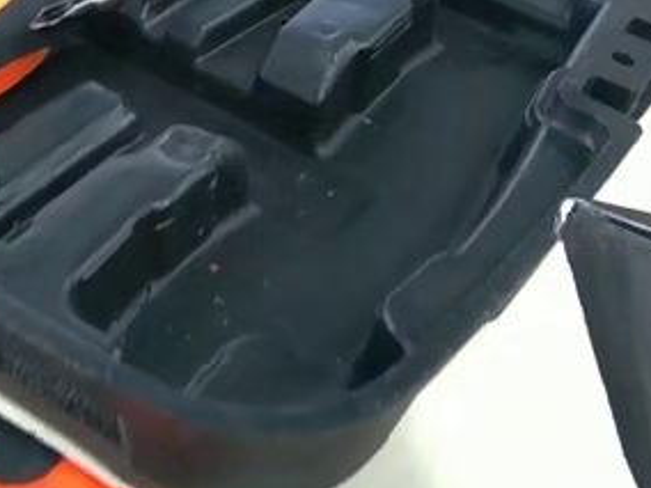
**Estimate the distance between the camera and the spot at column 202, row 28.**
8.0in

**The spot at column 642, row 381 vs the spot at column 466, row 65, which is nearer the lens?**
the spot at column 642, row 381

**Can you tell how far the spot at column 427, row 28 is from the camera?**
8.7in

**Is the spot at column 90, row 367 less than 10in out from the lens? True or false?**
true

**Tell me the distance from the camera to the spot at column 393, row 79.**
8.5in

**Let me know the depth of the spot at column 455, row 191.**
7.7in

